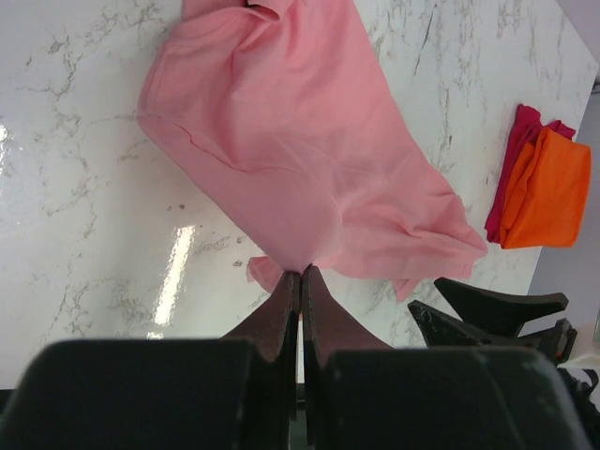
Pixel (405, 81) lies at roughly 47.7 cm from the camera.
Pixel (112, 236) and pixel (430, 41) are 45.6 cm apart.
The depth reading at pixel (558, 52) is 67.2 cm.
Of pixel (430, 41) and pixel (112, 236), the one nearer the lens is pixel (112, 236).
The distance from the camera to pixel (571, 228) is 69.8 cm.
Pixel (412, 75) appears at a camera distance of 48.1 cm.
